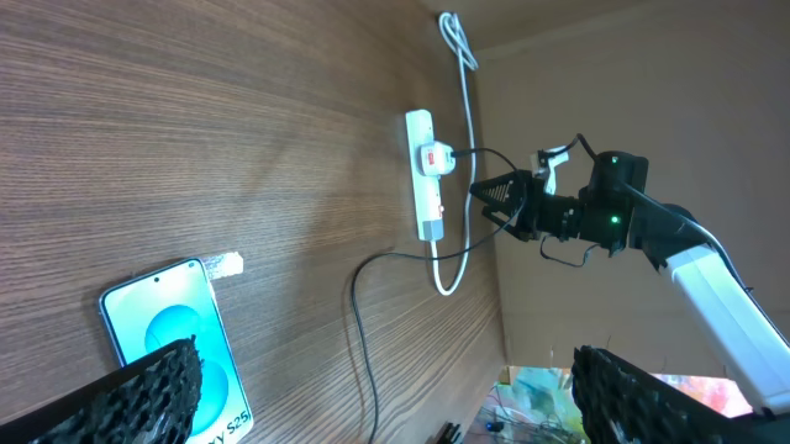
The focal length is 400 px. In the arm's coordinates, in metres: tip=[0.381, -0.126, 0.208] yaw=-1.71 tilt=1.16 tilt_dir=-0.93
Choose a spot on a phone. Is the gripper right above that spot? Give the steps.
Phone: pixel (161, 310)
Where the gripper would land: (30, 335)
Offset right in the image ~ 0.064 m
Offset up in the image ~ 0.015 m
Image right, in the arm's axes = (cos(yaw), sin(yaw)) = (cos(-1.71), sin(-1.71)) = (-0.139, -0.990)
Image up, in the arm's axes = (-sin(yaw), cos(yaw)) = (0.990, -0.139)
Move = offset right * image right + offset up * image up = 0.064 * (-0.139, -0.990) + 0.015 * (0.990, -0.139) = (0.006, -0.065) m
New position = tip + move = (0.381, -0.126) + (0.006, -0.065) = (0.387, -0.191) m
Length of the move = sqrt(0.006**2 + (-0.065)**2) = 0.065 m
Lined up (within 0.02 m)? 0.065 >= 0.02, so no
